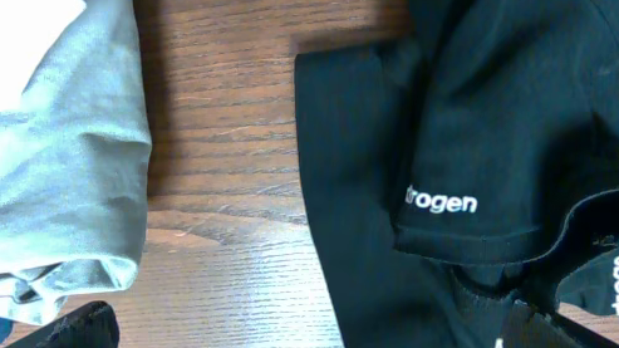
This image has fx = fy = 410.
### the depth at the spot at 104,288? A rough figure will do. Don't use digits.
Nineteen centimetres

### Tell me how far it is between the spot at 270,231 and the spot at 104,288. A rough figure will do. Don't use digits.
Ten centimetres

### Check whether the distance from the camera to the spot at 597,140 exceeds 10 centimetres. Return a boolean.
True

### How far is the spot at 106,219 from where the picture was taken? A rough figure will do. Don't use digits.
Eighteen centimetres

